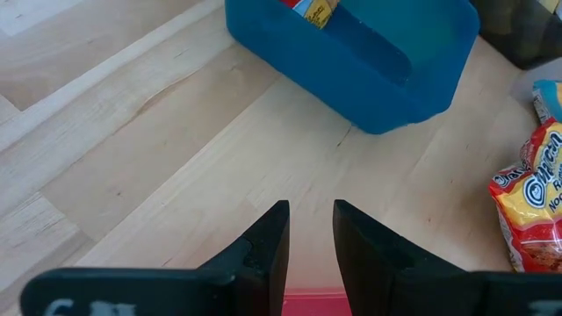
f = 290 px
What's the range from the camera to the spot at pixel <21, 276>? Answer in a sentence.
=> The spot at pixel <21, 276> lies at roughly 155 millimetres from the camera.
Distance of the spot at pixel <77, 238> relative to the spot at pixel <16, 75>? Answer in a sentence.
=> Measured point to point, the spot at pixel <16, 75> and the spot at pixel <77, 238> are 114 millimetres apart.
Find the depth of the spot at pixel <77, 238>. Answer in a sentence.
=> Seen from the camera, the spot at pixel <77, 238> lies at a depth of 167 millimetres.
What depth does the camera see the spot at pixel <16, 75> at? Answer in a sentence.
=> Along the camera's viewing axis, the spot at pixel <16, 75> is 182 millimetres out.
